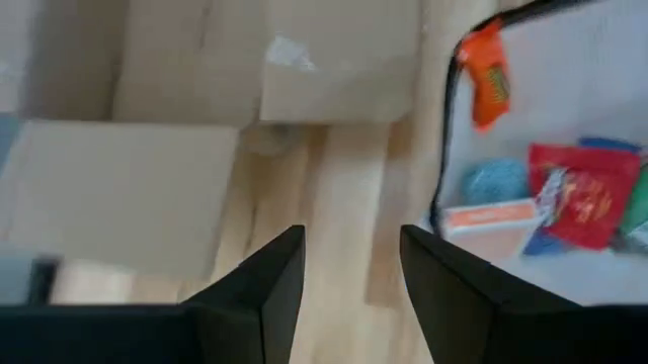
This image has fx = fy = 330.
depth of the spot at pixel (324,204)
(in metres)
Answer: 0.360
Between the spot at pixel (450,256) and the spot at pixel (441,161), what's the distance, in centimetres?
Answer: 27.6
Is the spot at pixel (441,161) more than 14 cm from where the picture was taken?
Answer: yes
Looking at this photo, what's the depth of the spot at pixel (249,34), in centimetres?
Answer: 40.7
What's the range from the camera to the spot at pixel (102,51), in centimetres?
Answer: 43.1
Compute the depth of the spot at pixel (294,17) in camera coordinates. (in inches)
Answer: 10.4
